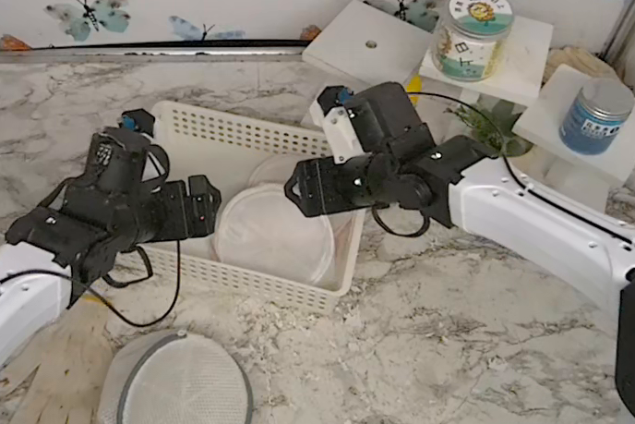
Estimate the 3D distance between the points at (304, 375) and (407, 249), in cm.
23.7
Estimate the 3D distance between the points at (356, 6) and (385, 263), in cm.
39.7
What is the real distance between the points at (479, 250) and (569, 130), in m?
0.216
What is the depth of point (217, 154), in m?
1.087
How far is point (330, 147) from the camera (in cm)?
103.7
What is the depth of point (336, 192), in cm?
80.0
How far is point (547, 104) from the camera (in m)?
0.965
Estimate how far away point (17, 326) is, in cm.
53.1
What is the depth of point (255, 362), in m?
0.898
